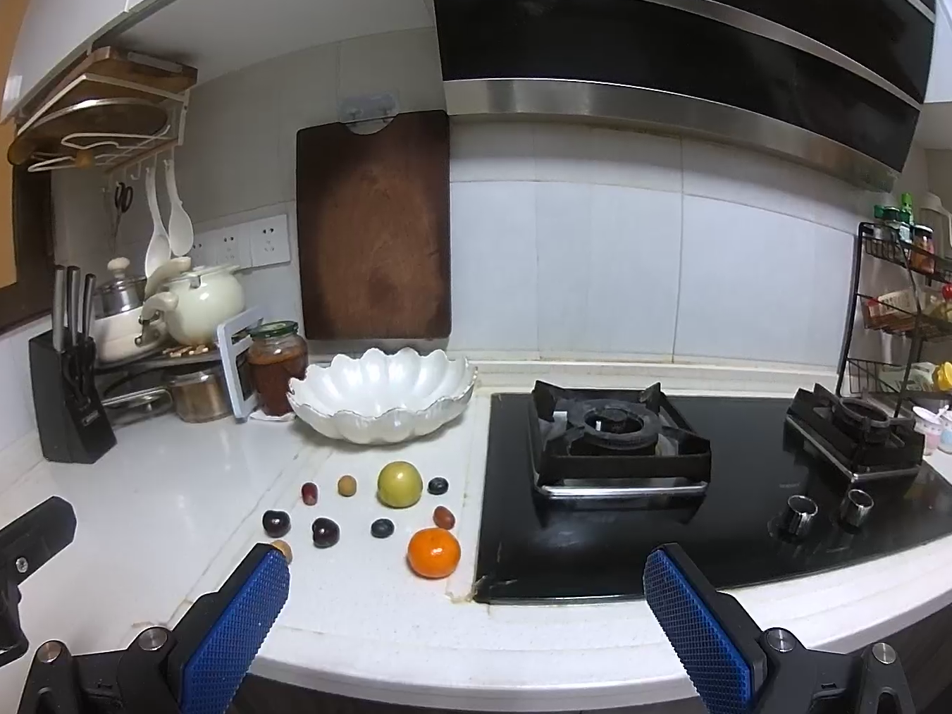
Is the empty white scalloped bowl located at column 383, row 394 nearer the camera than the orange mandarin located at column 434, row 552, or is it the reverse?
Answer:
The orange mandarin.
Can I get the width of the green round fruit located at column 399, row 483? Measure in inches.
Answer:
Approx. 1.9 inches.
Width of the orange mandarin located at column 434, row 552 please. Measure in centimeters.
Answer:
Approx. 4.5 centimeters.
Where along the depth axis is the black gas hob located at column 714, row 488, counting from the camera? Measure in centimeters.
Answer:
Approx. 44.5 centimeters.
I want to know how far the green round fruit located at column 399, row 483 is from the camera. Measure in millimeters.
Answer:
Approx. 437 millimeters.
